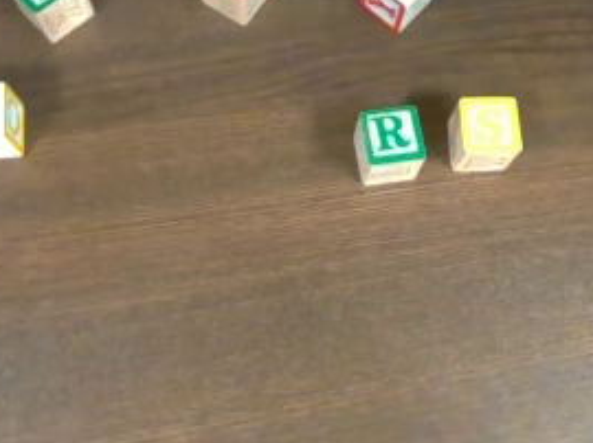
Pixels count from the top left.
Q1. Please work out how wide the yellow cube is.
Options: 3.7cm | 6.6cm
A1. 3.7cm

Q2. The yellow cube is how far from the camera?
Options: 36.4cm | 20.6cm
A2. 36.4cm

